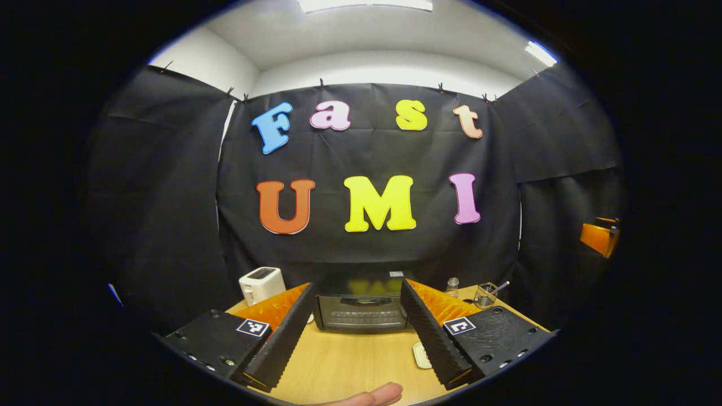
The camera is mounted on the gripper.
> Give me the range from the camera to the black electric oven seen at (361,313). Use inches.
18.9in
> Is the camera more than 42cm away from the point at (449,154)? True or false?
true
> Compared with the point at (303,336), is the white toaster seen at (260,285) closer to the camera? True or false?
false
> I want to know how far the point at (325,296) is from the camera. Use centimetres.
46.1cm
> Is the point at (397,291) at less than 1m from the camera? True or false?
true
